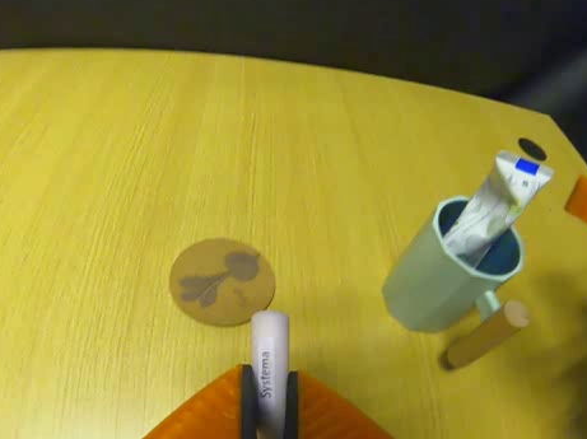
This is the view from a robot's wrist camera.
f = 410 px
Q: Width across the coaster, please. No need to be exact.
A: 84 millimeters
